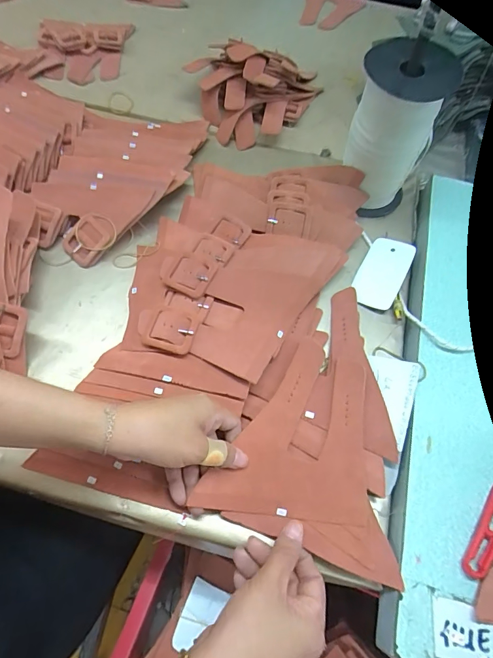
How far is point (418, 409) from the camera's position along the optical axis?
375mm

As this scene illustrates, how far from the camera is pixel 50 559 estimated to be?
0.427 metres

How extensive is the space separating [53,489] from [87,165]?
38.5 cm

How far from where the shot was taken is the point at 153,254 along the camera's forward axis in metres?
0.469

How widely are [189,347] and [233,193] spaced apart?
0.730ft

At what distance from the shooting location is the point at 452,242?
0.477m

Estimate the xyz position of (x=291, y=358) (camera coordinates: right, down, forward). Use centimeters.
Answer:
(4.8, 3.1, 40.4)

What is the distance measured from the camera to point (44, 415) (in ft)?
0.889

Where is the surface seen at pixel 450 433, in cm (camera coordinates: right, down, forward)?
(19.4, 9.9, 36.8)

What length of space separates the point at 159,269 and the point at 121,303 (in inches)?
2.30

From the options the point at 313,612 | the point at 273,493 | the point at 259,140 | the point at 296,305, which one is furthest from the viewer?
the point at 259,140

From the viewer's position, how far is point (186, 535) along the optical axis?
34.4cm

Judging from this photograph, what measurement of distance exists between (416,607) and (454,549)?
0.057 m

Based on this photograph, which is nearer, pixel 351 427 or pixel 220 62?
pixel 351 427

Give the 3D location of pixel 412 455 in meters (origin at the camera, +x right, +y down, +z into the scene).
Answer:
(0.154, 0.117, 0.356)

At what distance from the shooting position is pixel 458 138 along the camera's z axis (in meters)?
0.615

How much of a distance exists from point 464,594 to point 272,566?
6.26 inches

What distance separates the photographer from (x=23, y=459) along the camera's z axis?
36.1 cm

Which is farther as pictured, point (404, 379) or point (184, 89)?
point (184, 89)

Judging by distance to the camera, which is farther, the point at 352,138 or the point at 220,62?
the point at 220,62

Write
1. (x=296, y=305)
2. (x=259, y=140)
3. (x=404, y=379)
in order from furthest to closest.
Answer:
(x=259, y=140), (x=296, y=305), (x=404, y=379)

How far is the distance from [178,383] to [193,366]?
0.075ft

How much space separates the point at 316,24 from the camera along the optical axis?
782 mm
